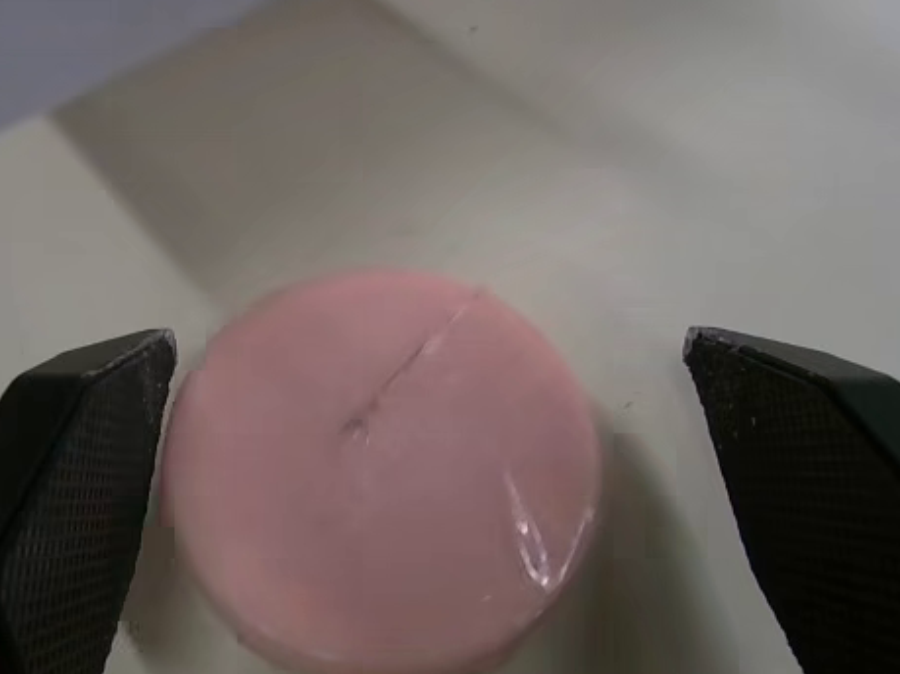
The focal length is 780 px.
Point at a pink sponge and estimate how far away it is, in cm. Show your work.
Position in the image: (383, 461)
Endpoints: (256, 305), (511, 646)
Size in pixels = √((511 − 256)² + (646 − 305)²) = 426 px
True size ≈ 5.4 cm
Depth = focal length × true size / size in pixels = 780 × 5.4 / 426 = 9.9 cm
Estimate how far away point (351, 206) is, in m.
0.141
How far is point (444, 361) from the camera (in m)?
0.104
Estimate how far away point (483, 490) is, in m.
0.095
